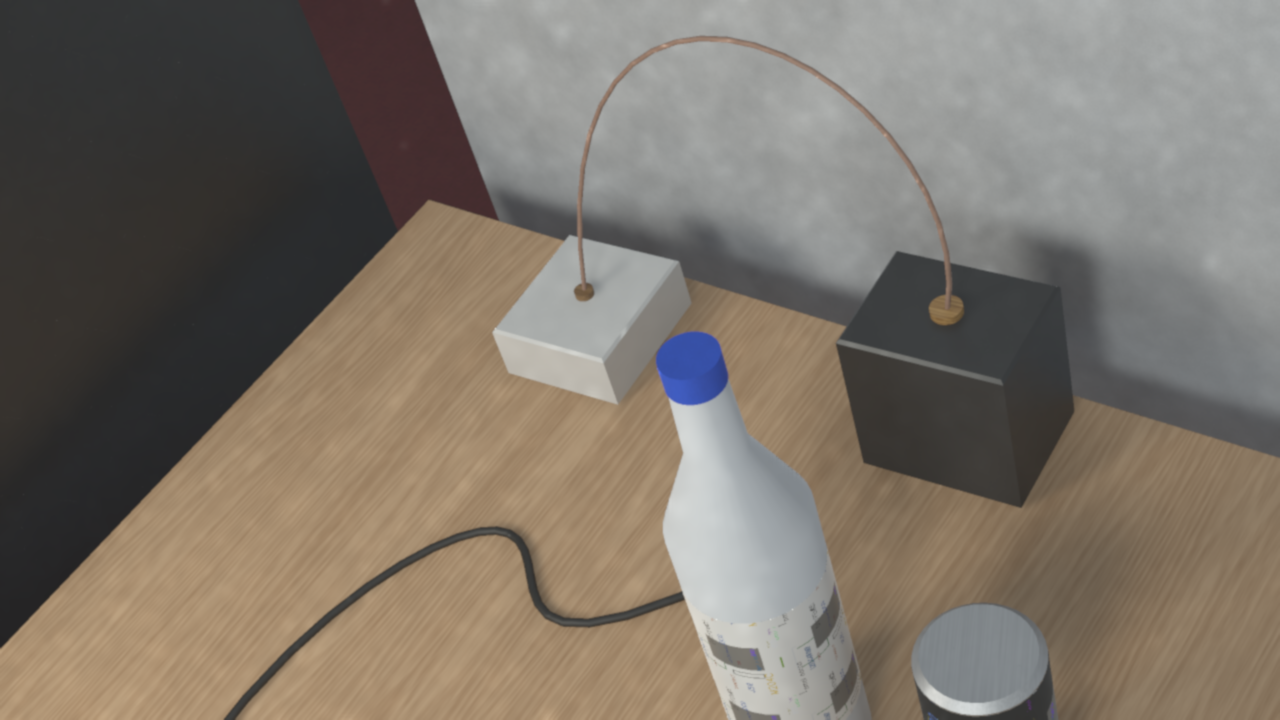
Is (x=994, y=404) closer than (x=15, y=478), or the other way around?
(x=994, y=404)

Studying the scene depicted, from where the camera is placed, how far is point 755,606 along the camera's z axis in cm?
93.8

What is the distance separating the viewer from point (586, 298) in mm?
1297

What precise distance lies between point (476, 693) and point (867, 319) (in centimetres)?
31.9

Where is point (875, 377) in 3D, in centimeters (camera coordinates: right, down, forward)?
(13.7, 1.0, 112.8)

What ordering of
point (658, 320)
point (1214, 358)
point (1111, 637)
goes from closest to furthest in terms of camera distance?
point (1111, 637), point (1214, 358), point (658, 320)

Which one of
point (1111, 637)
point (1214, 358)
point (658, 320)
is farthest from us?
point (658, 320)

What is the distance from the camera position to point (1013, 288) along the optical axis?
3.671 ft

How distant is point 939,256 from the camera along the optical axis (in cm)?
129.0

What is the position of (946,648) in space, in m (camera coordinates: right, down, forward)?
(0.149, 0.141, 0.945)

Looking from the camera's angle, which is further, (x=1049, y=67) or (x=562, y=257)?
(x=562, y=257)

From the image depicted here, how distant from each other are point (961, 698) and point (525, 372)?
48.2 cm

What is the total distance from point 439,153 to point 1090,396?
164.0cm

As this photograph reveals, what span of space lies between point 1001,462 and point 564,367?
311mm

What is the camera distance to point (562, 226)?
5.037 feet

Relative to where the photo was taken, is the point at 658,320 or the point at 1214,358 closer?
the point at 1214,358

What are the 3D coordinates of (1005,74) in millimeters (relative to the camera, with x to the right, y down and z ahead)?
(214, -167, 1136)

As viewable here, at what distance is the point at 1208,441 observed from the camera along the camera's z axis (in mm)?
1150

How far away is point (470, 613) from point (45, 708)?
0.278m

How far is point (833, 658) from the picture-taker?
993 millimetres

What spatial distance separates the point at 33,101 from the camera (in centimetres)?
125.3

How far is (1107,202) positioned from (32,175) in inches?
27.04

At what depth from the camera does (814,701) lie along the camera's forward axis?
1.001 metres
